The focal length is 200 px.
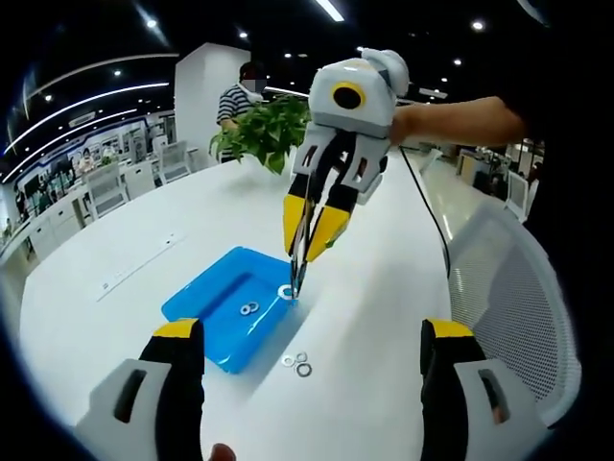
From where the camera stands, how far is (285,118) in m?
0.584

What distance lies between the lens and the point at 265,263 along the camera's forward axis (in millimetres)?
297

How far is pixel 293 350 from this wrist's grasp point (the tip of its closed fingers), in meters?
0.135

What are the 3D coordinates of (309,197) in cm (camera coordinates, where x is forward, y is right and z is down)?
(16.9, -0.2, -2.9)

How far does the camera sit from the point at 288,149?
2.134 feet

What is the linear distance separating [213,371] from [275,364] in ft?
0.255

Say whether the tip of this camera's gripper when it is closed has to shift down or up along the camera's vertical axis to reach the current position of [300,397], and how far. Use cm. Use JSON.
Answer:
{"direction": "down", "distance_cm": 11.7}

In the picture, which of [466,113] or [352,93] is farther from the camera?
[466,113]

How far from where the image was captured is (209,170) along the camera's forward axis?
1045mm

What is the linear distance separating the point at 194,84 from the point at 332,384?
365.1 cm

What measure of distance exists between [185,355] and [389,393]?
0.213m

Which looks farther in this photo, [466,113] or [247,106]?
[247,106]

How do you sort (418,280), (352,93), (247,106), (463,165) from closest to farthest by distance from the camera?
(352,93), (418,280), (247,106), (463,165)

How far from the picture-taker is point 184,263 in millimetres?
344

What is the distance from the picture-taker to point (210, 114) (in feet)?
7.910

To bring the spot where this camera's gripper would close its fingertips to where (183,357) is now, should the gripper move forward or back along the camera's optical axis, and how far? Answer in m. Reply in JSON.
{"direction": "back", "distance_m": 0.056}

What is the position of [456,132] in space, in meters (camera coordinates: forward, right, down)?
(0.201, 0.199, -0.136)

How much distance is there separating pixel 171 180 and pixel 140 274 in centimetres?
242.9

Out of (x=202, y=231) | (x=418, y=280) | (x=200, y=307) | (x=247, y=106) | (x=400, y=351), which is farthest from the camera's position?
(x=247, y=106)

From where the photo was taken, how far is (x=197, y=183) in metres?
0.815

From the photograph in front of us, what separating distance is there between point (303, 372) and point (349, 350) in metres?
0.063

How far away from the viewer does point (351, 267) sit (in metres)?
0.355

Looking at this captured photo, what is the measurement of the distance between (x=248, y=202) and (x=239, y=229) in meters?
0.171

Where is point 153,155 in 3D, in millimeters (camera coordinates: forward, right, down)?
(2130, -2283, -1106)

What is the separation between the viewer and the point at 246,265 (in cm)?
31.9

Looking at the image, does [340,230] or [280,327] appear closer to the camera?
[340,230]

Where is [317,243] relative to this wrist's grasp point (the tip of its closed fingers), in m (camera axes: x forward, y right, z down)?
(0.039, 0.001, -0.049)
